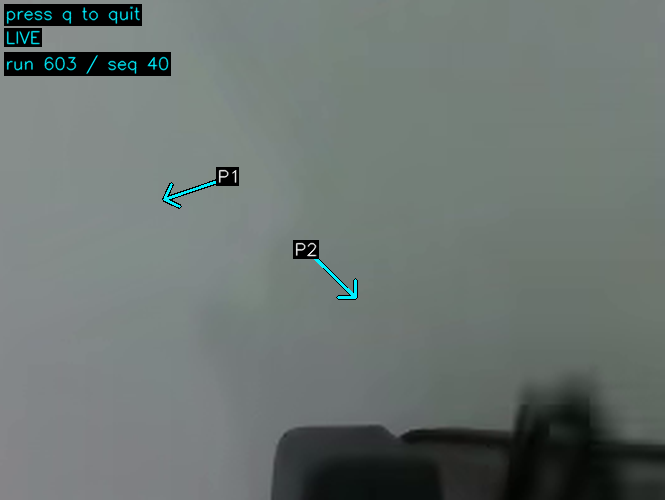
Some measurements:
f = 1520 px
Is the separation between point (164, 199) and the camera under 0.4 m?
yep
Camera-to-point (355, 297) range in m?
~0.273 m
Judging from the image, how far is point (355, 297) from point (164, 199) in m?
~0.043 m
